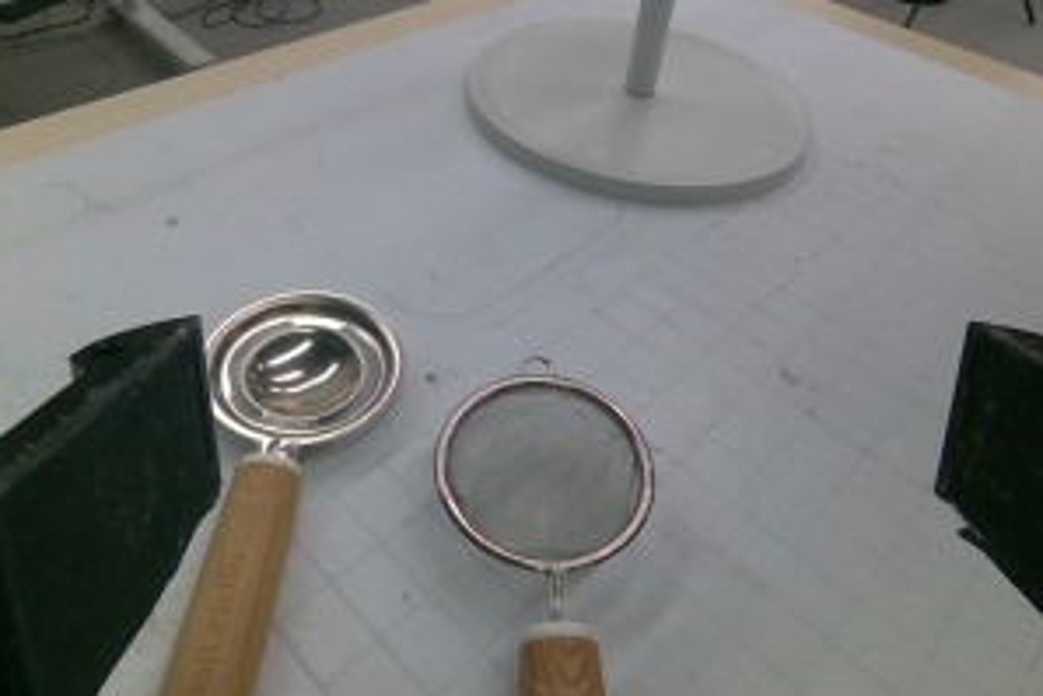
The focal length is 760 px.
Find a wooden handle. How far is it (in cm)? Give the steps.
Position in the image: (208, 680)
Endpoints: (196, 587), (271, 606)
Apparent size = sqrt((271 - 196)**2 + (606 - 587)**2) = 77 px
Real size ~ 2.1 cm
Distance = focal length * real size / apparent size = 760 * 2.1 / 77 = 20.7 cm
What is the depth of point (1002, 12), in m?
2.347
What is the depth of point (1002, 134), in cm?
48.3
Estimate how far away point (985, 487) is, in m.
0.072
